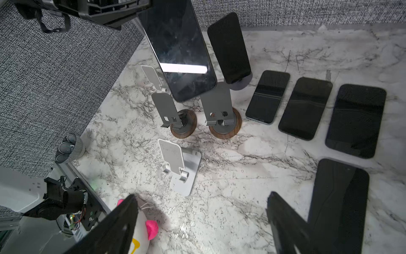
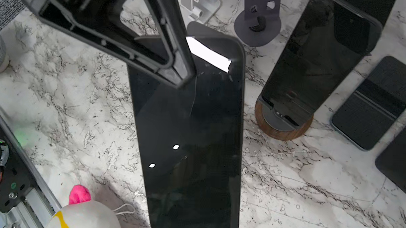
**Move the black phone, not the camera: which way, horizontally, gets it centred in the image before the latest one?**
left

